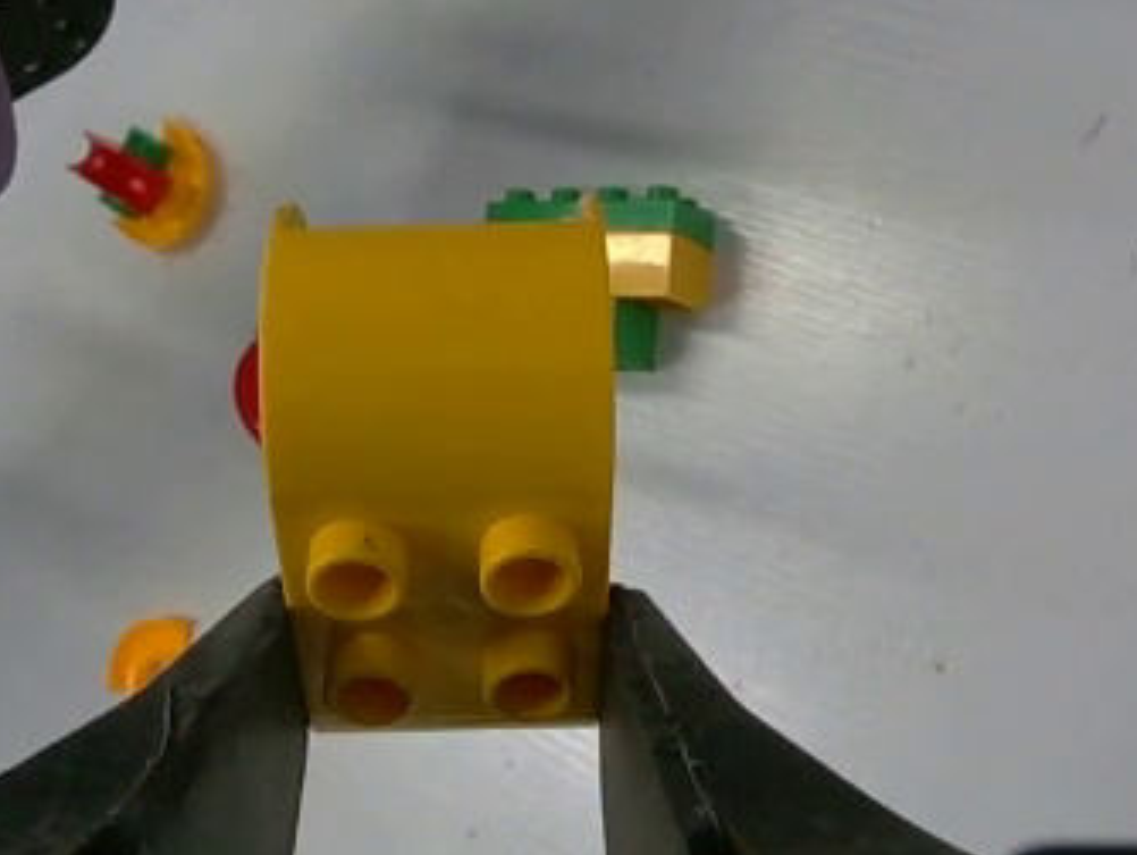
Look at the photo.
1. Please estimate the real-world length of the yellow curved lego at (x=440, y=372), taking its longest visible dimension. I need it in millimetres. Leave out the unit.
51
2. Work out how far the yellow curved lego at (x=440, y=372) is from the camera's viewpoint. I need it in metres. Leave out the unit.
0.119
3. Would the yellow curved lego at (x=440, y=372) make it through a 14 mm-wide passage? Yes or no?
no
